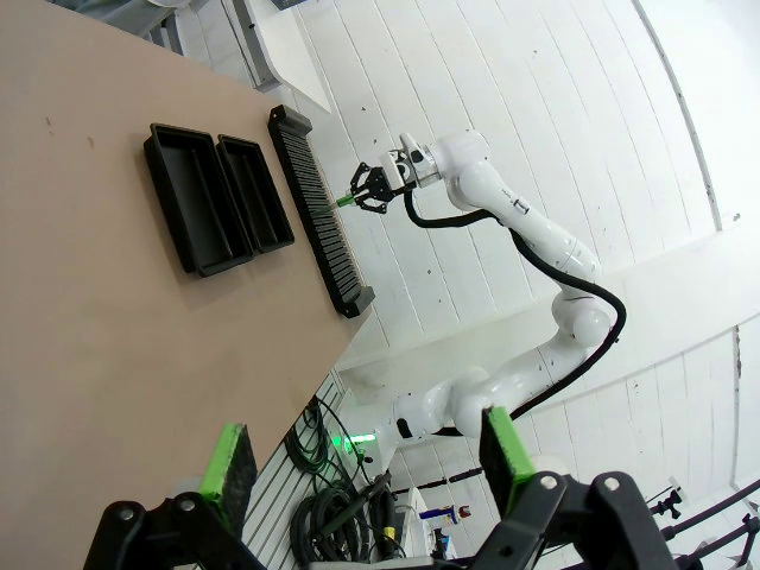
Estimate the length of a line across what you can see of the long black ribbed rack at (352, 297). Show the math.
Actual size ≈ 46.9 cm
Edge pixels: (281, 106), (359, 313)
Size in pixels = √((359 − 281)² + (313 − 106)²) = 221 px
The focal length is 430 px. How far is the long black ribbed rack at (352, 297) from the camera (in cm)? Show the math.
Depth = focal length × actual size ÷ size in pixels = 430 × 46.9 ÷ 221 = 91.3 cm
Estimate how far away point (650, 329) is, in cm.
187.8
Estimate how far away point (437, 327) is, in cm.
211.4
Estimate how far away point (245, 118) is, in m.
0.737
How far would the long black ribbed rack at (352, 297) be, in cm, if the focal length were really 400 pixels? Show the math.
Depth = focal length × actual size ÷ size in pixels = 400 × 46.9 ÷ 221 = 84.9 cm
